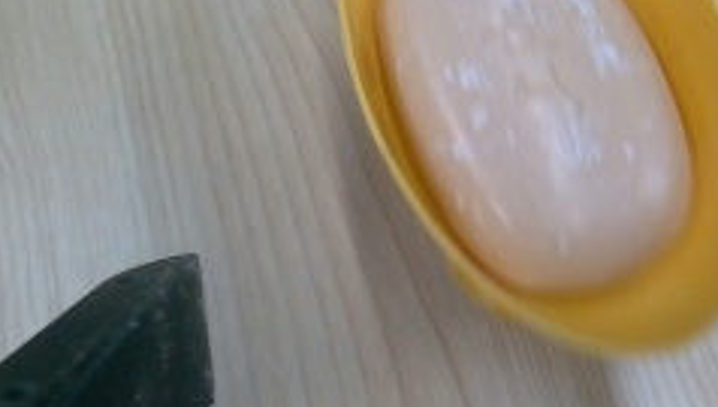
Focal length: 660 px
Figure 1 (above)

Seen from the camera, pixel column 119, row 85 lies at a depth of 214 mm.
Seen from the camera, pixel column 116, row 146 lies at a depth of 207 mm.
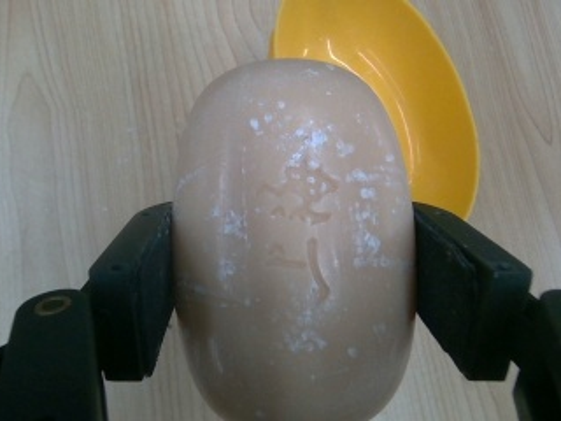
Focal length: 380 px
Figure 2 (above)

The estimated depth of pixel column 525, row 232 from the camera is 218 mm.
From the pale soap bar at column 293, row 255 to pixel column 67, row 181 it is 164 mm.
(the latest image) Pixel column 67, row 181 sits 192 mm from the camera.
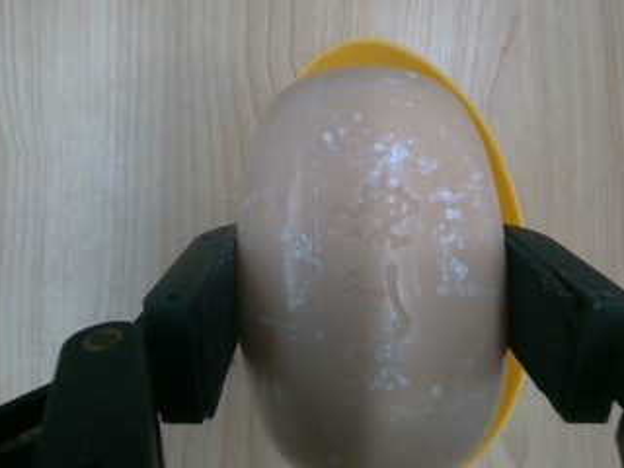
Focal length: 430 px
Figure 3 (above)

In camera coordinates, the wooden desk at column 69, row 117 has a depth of 183 mm.
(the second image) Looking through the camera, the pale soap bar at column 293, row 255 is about 76 mm away.
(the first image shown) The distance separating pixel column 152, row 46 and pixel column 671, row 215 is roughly 163 mm.
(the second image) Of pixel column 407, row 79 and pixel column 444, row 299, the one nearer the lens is pixel column 444, row 299.
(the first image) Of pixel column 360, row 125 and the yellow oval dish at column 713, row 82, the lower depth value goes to the yellow oval dish at column 713, row 82.
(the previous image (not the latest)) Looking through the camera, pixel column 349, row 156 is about 81 mm away.
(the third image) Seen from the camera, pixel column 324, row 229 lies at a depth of 77 mm.
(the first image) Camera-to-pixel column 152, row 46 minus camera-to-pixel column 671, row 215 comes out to 89 mm.
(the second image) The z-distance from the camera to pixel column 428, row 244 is 85 mm.
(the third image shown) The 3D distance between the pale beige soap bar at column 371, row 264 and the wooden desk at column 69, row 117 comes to 165 mm.
